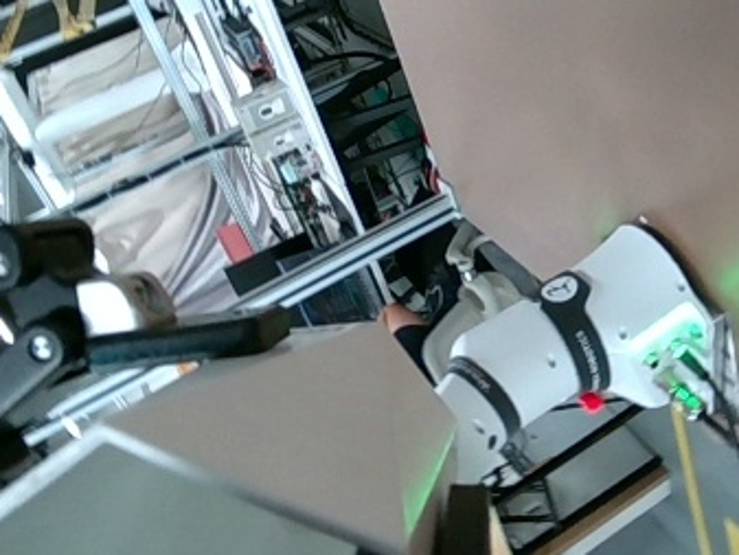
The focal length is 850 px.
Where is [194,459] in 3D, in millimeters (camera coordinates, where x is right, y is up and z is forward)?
(-28, -30, 147)

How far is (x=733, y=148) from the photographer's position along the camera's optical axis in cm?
68.1

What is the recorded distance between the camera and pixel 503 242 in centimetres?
144.7

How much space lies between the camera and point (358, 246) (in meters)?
1.683

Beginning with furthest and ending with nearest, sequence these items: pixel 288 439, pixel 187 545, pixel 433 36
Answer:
1. pixel 433 36
2. pixel 187 545
3. pixel 288 439

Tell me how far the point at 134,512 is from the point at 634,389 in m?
0.809

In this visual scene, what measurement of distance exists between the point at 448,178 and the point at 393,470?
1.438 meters

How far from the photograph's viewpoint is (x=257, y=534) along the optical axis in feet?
0.597

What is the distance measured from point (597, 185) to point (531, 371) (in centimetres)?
26.7

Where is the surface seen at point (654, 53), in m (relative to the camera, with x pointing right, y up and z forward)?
(0.254, 0.200, 0.723)

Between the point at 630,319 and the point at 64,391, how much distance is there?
2.355 feet

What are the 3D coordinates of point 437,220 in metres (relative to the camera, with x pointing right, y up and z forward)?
(0.134, 0.112, 1.646)

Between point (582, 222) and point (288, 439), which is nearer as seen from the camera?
point (288, 439)

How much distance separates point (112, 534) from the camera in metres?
0.165

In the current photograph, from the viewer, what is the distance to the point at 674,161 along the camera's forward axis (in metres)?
0.785

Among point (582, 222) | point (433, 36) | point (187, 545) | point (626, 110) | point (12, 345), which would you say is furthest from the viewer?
point (433, 36)

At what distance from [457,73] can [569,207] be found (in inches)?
11.47

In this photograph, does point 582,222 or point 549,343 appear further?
point 582,222

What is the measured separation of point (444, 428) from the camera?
0.592 ft

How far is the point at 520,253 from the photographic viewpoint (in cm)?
138.3

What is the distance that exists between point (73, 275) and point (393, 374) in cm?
9.1

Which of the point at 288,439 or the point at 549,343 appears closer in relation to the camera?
the point at 288,439

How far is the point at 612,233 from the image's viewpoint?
0.942 m
